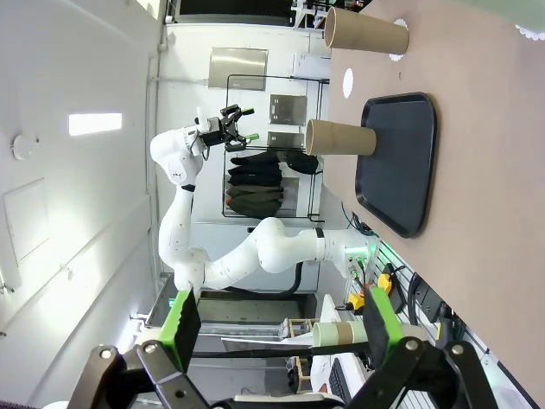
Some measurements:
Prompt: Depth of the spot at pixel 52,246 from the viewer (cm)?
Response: 194.5 cm

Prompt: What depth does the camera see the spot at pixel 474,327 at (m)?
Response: 0.337 m

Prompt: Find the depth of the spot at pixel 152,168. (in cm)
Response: 411.8 cm

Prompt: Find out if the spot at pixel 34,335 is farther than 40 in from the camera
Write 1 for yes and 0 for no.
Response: 1

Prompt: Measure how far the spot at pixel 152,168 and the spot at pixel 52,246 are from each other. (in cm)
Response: 232.1 cm

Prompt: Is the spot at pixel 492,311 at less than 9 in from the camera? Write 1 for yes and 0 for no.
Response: 0

